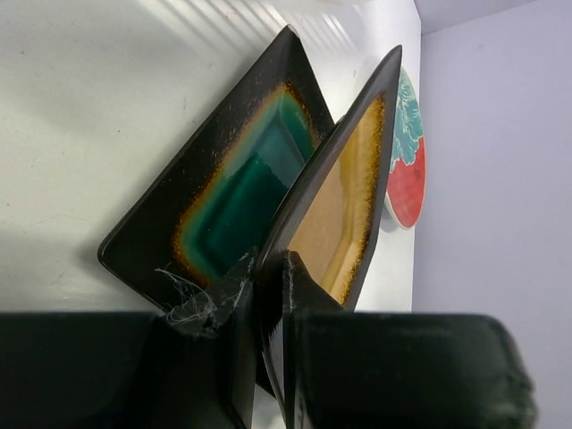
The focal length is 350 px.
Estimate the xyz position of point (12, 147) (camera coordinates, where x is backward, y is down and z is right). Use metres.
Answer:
(-0.127, -0.026, -0.101)

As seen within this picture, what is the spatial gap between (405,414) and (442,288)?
0.640 meters

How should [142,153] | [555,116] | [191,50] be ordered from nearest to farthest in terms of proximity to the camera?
[142,153] → [191,50] → [555,116]

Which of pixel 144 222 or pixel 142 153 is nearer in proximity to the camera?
pixel 144 222

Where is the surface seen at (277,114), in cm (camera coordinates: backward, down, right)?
(-24.5, -7.2, -0.6)

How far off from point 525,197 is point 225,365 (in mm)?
647

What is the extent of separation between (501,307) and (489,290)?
0.030 metres

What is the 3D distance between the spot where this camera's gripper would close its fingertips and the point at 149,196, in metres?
0.059

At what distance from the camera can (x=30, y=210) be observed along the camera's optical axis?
132mm

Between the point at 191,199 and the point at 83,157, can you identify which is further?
the point at 191,199

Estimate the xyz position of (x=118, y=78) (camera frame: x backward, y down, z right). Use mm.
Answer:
(-163, -65, -78)

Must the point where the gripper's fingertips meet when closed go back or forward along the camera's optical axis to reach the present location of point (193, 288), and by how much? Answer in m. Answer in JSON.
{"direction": "forward", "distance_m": 0.026}

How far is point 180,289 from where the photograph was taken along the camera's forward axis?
0.167m

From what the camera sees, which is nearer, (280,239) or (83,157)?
(280,239)

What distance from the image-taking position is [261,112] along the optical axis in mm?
227

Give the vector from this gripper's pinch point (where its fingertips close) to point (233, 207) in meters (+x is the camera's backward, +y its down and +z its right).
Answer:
(-0.059, -0.023, -0.025)

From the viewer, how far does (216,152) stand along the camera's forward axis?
188 millimetres

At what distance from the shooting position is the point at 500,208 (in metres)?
0.581

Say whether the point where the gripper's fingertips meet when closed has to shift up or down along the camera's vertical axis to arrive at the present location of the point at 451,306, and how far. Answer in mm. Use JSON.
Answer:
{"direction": "down", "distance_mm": 133}

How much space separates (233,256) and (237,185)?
0.042 metres

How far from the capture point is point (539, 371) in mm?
511

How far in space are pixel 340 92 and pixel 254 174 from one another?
188mm

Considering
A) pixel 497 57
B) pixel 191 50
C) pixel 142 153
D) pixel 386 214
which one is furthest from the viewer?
pixel 497 57

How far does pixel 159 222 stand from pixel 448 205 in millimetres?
586

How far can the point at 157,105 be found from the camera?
0.591ft

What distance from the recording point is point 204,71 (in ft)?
0.681

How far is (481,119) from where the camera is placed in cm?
62.8
